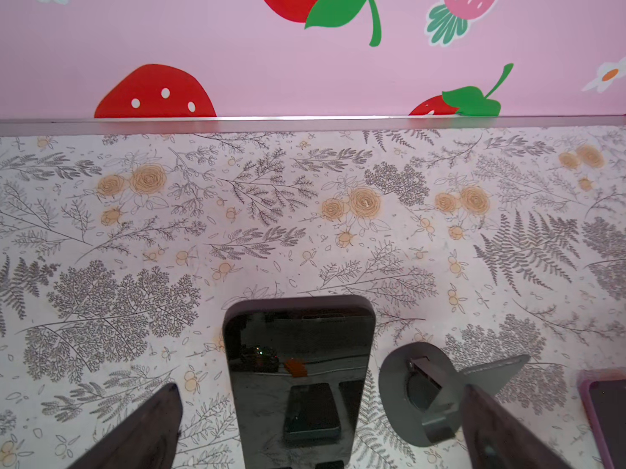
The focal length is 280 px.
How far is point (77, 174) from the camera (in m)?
0.333
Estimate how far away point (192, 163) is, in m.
0.354
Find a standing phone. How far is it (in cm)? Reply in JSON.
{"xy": [299, 356], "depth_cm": 14.0}
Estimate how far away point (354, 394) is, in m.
0.162
